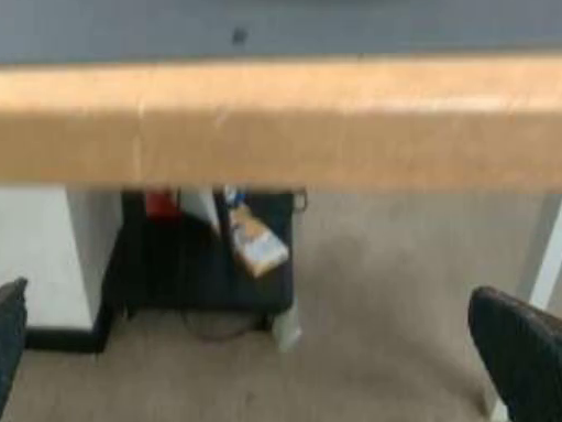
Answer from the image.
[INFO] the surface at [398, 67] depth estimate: 17.9cm
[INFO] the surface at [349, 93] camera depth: 16.8cm
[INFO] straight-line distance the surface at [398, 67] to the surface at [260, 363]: 96.0cm
